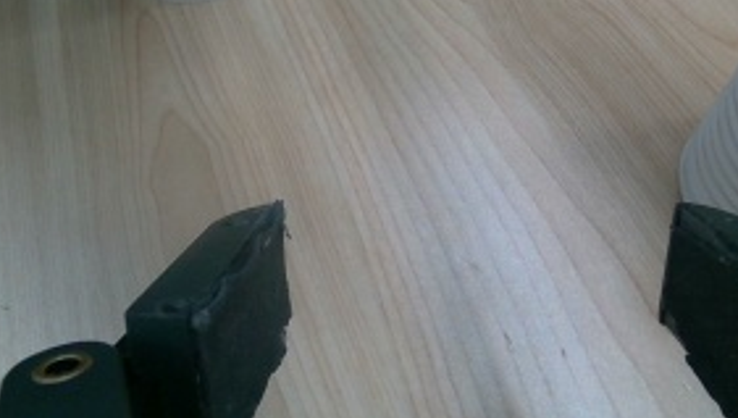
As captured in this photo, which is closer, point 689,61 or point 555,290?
point 555,290

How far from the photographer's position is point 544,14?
235mm

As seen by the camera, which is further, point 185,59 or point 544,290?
point 185,59

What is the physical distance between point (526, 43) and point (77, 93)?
180 millimetres

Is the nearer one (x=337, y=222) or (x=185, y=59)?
(x=337, y=222)

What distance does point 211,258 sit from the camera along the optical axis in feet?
0.268

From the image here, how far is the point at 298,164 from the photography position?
0.211m

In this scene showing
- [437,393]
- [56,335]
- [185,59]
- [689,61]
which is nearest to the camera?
[437,393]

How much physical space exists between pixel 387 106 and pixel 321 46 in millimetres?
42

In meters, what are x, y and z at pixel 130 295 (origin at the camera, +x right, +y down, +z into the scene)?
(-0.076, 0.028, 0.193)

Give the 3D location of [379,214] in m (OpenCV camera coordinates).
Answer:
(0.004, 0.002, 0.198)

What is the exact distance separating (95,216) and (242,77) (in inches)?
2.95

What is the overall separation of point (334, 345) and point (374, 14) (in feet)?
0.464

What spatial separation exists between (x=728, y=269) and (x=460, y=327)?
10.6 cm

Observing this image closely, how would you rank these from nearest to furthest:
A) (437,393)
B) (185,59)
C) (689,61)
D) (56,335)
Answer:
(437,393) < (56,335) < (689,61) < (185,59)

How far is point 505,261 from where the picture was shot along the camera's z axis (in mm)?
185

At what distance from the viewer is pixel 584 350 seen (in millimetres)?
168

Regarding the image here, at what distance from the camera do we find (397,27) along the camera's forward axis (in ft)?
0.784

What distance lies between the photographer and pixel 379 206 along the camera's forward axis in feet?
0.653

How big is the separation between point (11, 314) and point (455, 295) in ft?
0.466

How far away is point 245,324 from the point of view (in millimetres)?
82

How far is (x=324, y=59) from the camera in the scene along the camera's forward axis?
0.234 metres

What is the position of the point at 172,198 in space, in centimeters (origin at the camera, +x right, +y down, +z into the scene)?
(-6.8, -0.4, 20.9)
